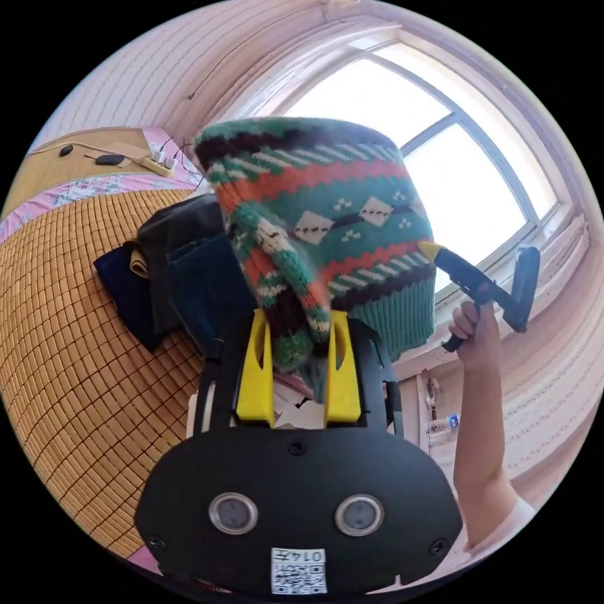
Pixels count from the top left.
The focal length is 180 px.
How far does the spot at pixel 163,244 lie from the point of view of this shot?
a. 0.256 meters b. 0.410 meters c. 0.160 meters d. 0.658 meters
a
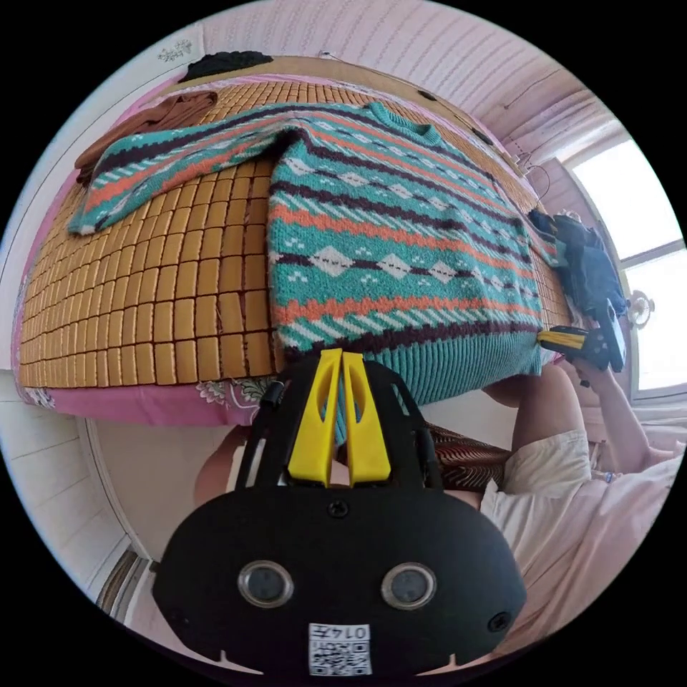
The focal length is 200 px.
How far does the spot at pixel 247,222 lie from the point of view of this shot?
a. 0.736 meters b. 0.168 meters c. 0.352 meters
b
